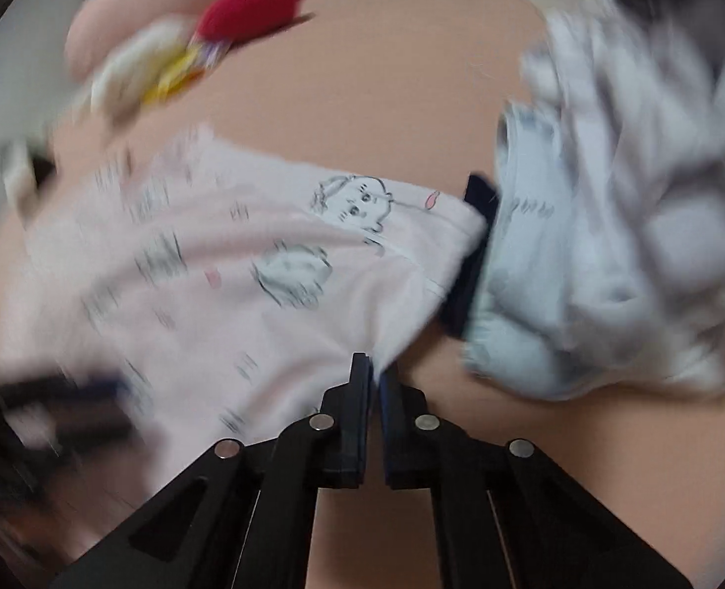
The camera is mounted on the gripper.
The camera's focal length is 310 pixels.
Looking at the surface at column 199, row 311 and the surface at column 389, row 370, the one further back is the surface at column 199, row 311.
Looking at the surface at column 292, row 269 and the surface at column 503, row 45, the one further back is the surface at column 503, row 45.
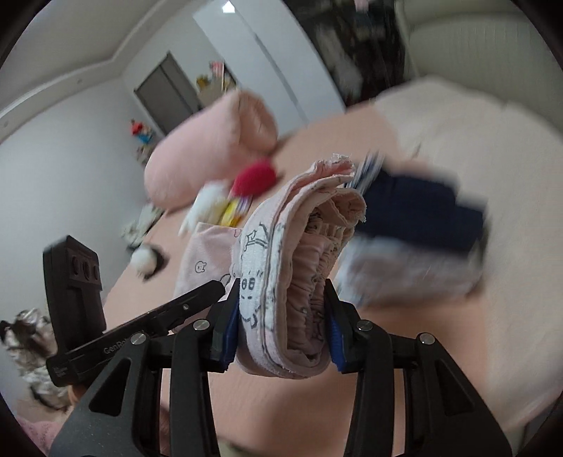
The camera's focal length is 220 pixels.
Looking at the surface at column 189, row 194 and the surface at column 418, row 91, the one further back is the surface at column 189, row 194.
Looking at the surface at column 183, row 100 and the surface at column 163, row 239, the one further back is the surface at column 183, row 100.
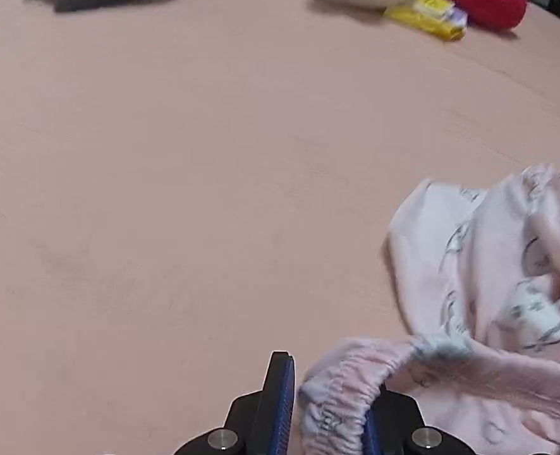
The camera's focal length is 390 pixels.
Looking at the surface at column 171, row 268 and the surface at column 359, row 123, the one further back is the surface at column 359, row 123.
Looking at the surface at column 31, row 166 and the surface at column 143, row 264, the one further back is the surface at column 31, row 166.
